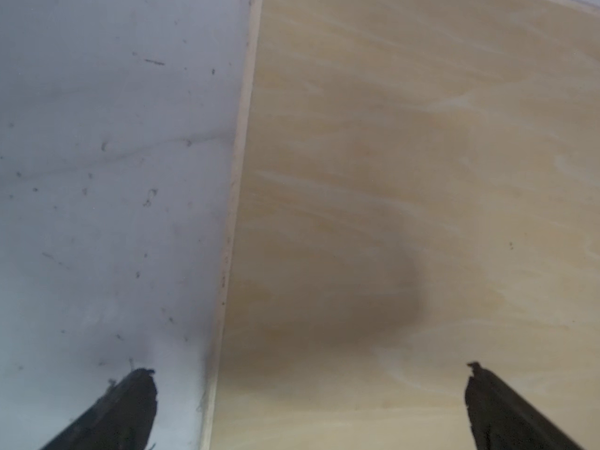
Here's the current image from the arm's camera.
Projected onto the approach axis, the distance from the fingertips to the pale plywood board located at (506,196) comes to 0.050 metres.
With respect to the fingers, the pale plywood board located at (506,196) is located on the right.
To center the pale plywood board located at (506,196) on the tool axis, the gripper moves 0.074 metres right and 0.037 metres up.
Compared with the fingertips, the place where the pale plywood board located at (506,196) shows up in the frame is higher.
